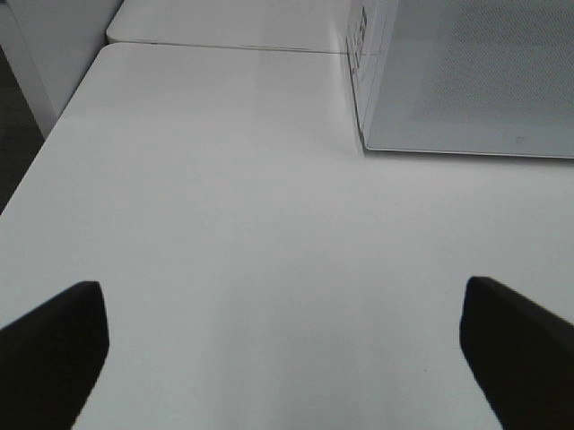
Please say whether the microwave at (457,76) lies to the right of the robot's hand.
yes
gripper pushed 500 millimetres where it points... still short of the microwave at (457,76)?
no
